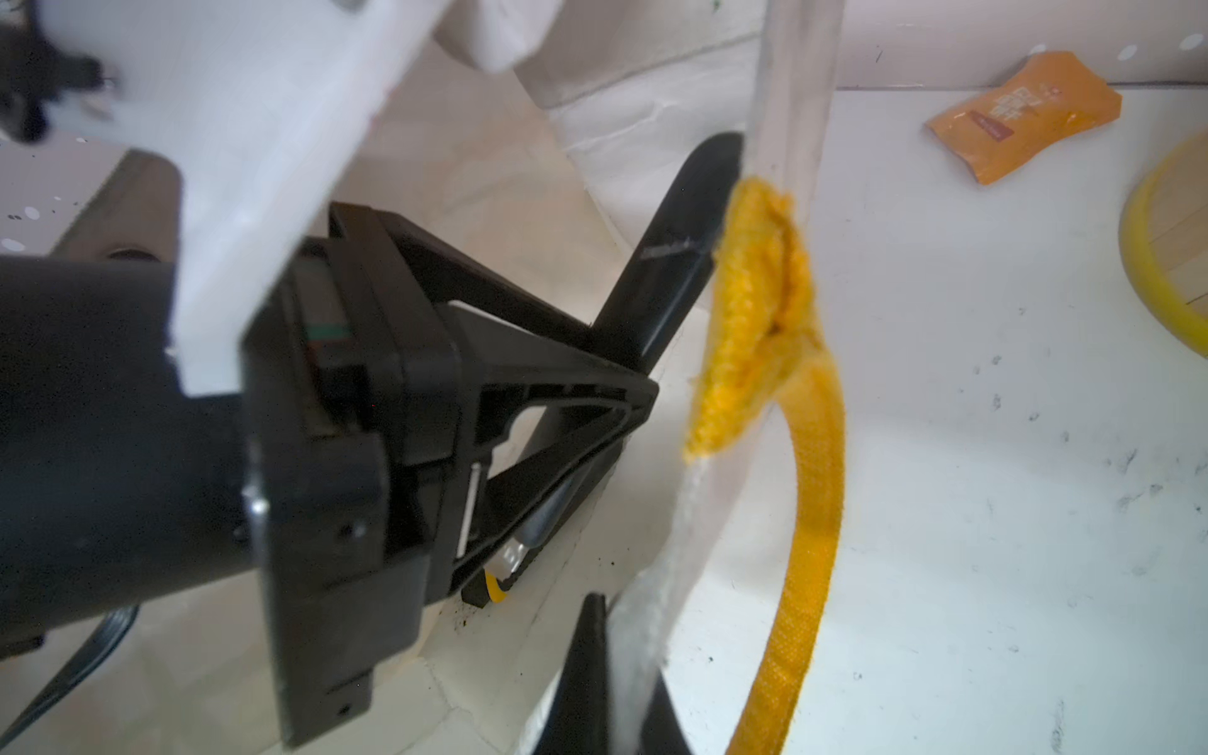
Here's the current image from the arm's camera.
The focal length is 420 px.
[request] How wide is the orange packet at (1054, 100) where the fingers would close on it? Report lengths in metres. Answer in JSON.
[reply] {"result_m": 0.052}
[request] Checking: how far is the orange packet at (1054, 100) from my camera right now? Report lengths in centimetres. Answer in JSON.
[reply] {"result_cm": 28.0}
